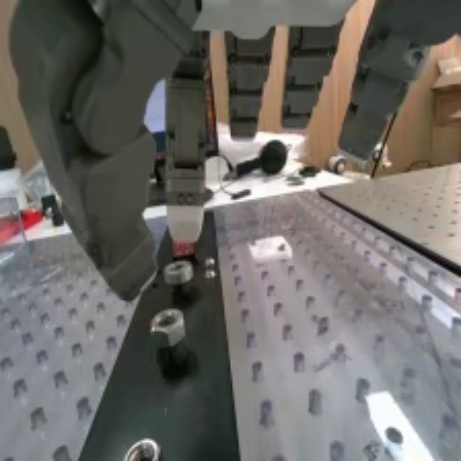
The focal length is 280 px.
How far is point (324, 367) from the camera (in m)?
0.154
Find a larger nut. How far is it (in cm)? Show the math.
Position in the image: (167, 328)
Opposite edges: (151, 328), (184, 328)
Size in the image = 184 − 151 = 33 px
Actual size ≈ 1.8 cm
Depth = focal length × actual size / size in the image = 280 × 1.8 / 33 = 15.3 cm
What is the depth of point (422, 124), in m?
2.846
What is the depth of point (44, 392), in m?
0.169
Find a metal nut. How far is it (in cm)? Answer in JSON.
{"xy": [180, 272], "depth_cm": 22.4}
